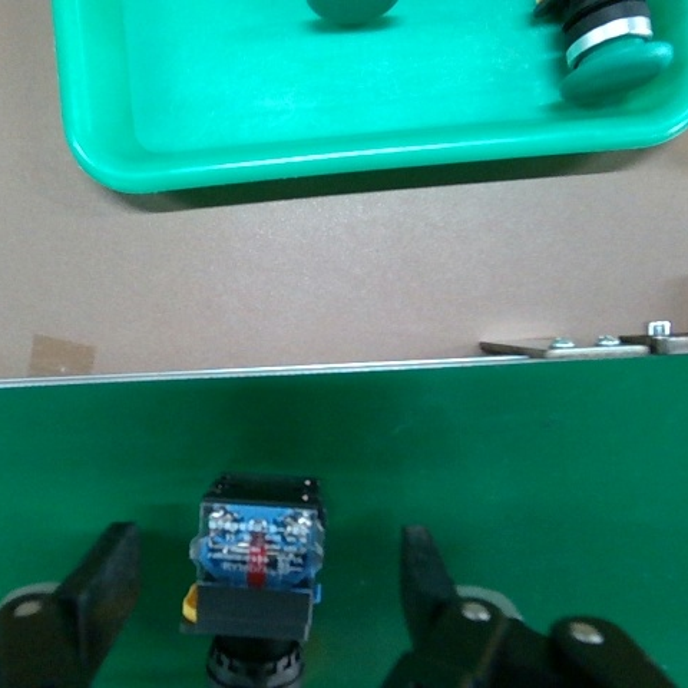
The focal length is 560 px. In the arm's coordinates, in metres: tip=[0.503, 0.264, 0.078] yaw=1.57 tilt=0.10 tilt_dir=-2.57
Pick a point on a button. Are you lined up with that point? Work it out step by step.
Button: pixel (257, 552)
Where the gripper would land: (274, 548)
Gap right in the image ≈ -0.001 m
Gap up in the image ≈ 0.008 m
Image right, in the arm's axes = (cos(yaw), sin(yaw)) = (cos(1.57), sin(1.57)) = (0.001, 1.000)
Image up, in the arm's axes = (-sin(yaw), cos(yaw)) = (-1.000, 0.001)
Move = gap right * image right + gap up * image up = -0.001 * (0.001, 1.000) + 0.008 * (-1.000, 0.001) = (-0.008, -0.001) m
Goal = tip + move = (0.503, 0.264) + (-0.008, -0.001) = (0.495, 0.263) m
Length of the move = sqrt((-0.008)^2 + (-0.001)^2) = 0.008 m
Lined up (within 0.02 m)? 0.008 < 0.02, so yes
